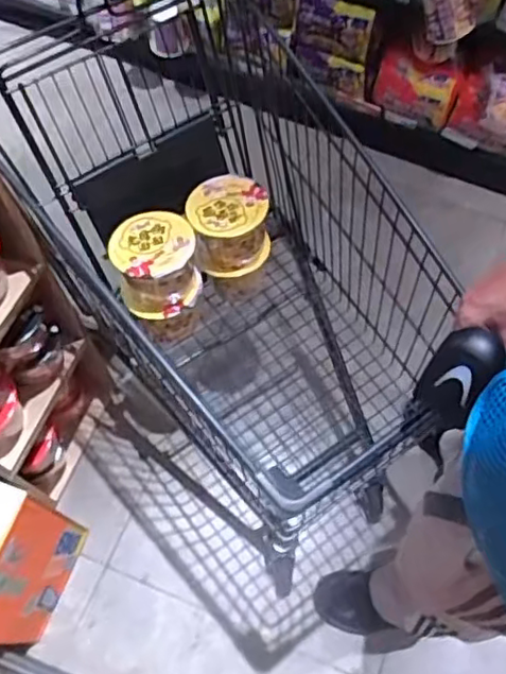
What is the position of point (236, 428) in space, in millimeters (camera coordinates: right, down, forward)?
(-26, 141, 1044)

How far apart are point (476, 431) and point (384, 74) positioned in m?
1.251

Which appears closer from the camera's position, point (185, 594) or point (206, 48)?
point (185, 594)

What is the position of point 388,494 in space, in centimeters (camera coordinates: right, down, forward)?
(29.3, 33.6, 142.5)

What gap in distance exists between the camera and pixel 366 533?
1.414 m

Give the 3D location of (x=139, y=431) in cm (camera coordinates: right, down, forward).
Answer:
(-25.4, 21.0, 151.8)

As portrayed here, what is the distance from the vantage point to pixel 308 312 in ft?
3.876

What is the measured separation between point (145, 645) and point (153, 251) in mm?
805

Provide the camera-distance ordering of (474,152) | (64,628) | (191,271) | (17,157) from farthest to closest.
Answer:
(474,152)
(64,628)
(191,271)
(17,157)

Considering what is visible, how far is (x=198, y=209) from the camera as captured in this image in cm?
105.5

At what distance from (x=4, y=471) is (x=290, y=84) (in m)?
1.122

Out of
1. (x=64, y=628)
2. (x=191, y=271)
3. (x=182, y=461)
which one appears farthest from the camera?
(x=182, y=461)

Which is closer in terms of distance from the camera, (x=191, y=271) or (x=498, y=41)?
(x=191, y=271)

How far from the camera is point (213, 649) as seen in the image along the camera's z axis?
134.2 cm

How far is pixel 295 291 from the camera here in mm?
1208

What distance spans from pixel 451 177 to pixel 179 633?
1273mm

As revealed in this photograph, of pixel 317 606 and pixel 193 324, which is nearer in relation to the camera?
pixel 193 324

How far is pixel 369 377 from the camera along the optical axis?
110.2cm

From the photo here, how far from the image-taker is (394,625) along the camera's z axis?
133.2cm

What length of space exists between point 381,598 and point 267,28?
129.6 centimetres

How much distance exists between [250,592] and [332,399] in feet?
1.723

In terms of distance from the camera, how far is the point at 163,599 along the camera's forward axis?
1382mm

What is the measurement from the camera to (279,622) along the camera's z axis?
1357mm
